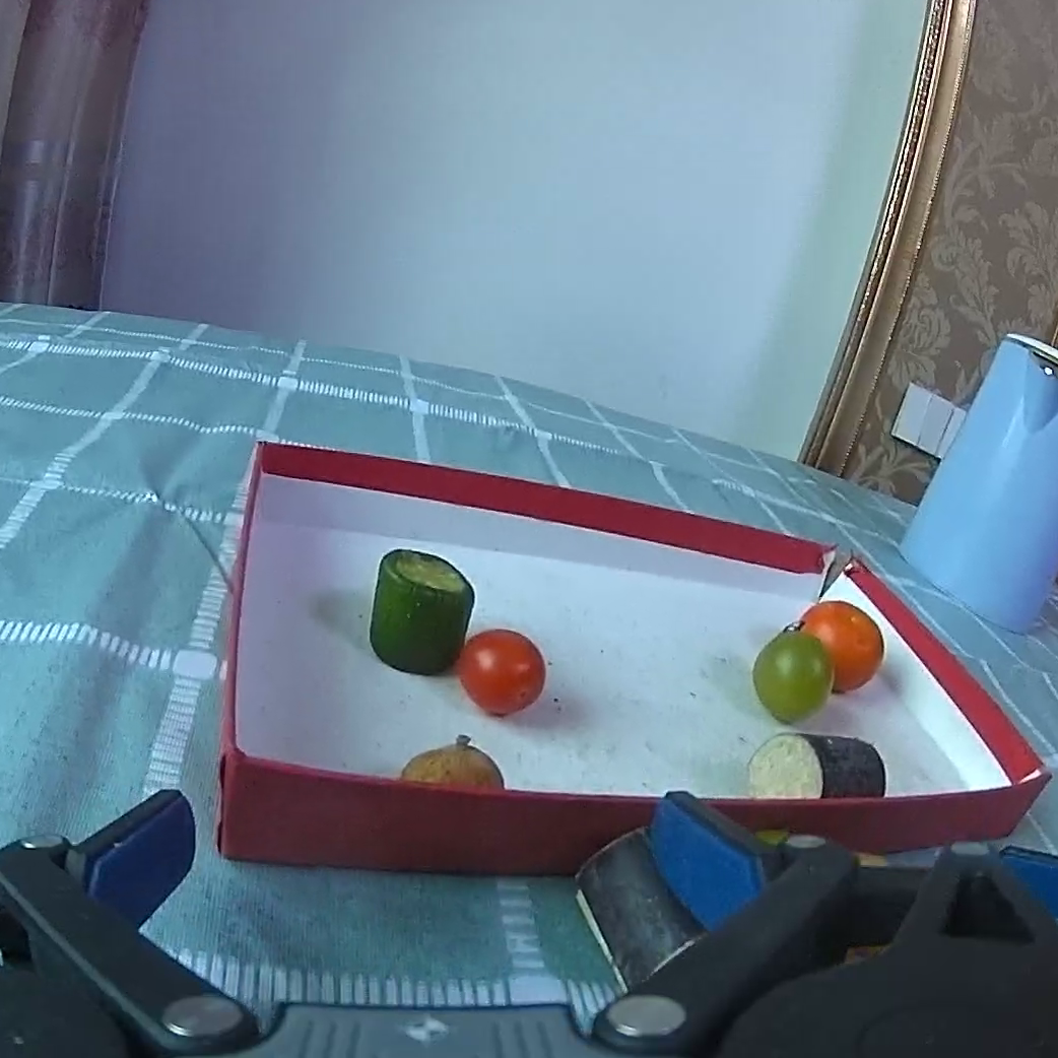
1. Does a 0.5 inches opening suffice to grasp the red tomato at [499, 669] across its width?
No
2. Which of the light blue kettle at [1006, 480] or the green tomato at [790, 673] is the shorter distance from the camera?
It's the green tomato.
